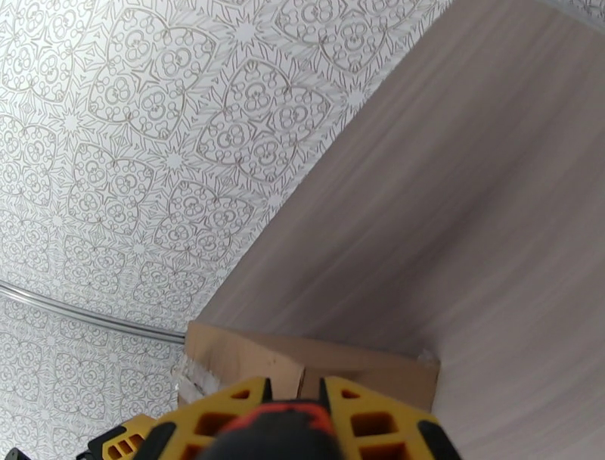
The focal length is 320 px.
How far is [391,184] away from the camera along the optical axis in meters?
0.373

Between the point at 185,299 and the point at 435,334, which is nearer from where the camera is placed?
the point at 435,334

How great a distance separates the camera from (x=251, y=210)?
0.615 metres

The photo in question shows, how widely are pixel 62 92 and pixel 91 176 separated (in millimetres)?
177

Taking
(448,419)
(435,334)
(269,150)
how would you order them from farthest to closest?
(269,150), (435,334), (448,419)

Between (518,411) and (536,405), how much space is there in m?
0.017

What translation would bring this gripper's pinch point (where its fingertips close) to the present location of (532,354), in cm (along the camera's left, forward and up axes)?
(-18.3, 9.1, -4.8)

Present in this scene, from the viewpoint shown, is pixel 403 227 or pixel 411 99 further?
pixel 411 99

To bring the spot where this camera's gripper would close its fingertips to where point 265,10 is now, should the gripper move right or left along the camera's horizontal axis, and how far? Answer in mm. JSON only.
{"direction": "left", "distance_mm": 48}

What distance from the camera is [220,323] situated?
0.676 m

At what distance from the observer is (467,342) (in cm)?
23.6

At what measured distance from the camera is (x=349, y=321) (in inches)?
14.45

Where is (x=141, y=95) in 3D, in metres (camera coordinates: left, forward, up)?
(0.241, 0.408, 0.209)

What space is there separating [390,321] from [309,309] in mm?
147

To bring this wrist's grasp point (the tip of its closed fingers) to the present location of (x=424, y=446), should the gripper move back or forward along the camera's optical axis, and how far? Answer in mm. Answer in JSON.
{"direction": "back", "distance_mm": 40}

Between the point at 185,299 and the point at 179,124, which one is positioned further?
the point at 185,299

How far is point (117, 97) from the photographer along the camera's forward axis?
0.398 m

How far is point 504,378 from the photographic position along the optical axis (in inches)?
7.64

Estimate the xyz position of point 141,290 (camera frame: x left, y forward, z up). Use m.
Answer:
(0.404, 0.730, -0.148)

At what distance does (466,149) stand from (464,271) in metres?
0.129

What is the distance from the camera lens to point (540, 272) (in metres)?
0.196

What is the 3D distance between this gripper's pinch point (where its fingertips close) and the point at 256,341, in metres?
0.142

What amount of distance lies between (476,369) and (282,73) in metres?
0.448

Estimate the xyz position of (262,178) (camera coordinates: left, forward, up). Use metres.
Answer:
(0.065, 0.564, 0.096)

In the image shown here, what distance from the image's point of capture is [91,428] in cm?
55.5

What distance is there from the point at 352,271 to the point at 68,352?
0.815 meters

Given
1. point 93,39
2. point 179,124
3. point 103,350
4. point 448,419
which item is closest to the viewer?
point 448,419
